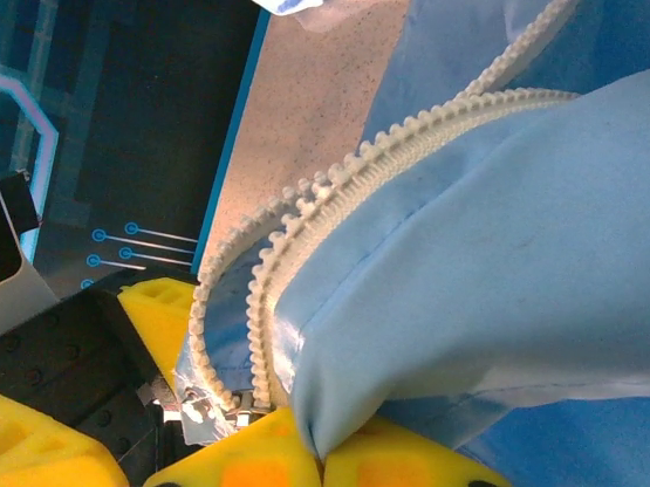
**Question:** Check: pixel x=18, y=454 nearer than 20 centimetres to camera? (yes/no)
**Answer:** yes

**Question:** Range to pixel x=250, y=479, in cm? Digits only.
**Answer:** 6.6

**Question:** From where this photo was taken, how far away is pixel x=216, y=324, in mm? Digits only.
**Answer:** 107

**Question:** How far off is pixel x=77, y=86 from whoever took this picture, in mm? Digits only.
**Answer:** 572

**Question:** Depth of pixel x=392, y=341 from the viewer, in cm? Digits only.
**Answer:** 7.5

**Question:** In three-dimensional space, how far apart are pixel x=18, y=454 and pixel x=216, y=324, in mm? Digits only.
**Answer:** 59

